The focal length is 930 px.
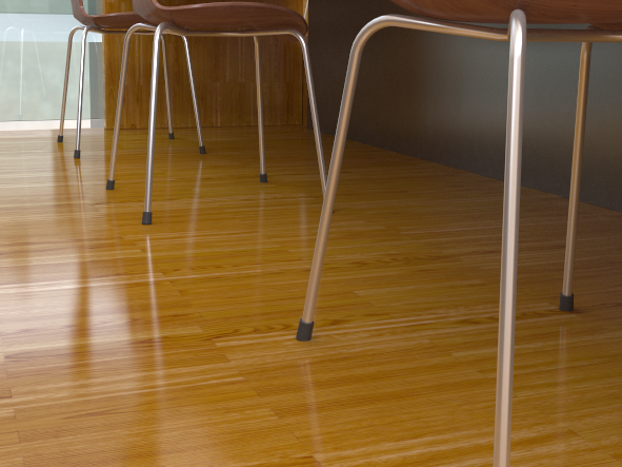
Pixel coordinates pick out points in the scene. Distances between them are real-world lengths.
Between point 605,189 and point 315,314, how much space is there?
0.98 m

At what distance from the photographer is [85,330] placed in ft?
3.61

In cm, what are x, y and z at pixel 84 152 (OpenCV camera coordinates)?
(-66, -24, 272)

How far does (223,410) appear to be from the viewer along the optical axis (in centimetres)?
87

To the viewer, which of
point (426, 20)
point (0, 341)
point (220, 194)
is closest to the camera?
point (426, 20)

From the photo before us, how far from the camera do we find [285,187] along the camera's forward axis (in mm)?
2147

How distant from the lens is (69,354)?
1018 millimetres

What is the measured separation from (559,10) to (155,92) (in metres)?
1.08

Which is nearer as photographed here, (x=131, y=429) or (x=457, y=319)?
(x=131, y=429)

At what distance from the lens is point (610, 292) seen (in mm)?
1291

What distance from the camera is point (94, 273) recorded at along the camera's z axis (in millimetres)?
1358

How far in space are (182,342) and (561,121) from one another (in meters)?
1.26

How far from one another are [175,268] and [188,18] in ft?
1.83

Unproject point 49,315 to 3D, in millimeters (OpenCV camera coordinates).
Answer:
(-321, 100, 1155)

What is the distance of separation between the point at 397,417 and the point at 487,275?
1.81 ft

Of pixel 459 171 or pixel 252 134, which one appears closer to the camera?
pixel 459 171

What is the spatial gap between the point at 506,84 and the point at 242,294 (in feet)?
3.97

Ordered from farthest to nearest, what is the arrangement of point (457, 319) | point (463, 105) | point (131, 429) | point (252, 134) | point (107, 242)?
1. point (252, 134)
2. point (463, 105)
3. point (107, 242)
4. point (457, 319)
5. point (131, 429)

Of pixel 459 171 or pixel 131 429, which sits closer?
pixel 131 429

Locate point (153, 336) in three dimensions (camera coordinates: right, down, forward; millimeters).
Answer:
(-181, 118, 1081)

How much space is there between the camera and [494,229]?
1704 millimetres

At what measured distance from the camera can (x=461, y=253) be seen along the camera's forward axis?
151 centimetres

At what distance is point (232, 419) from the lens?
86 cm
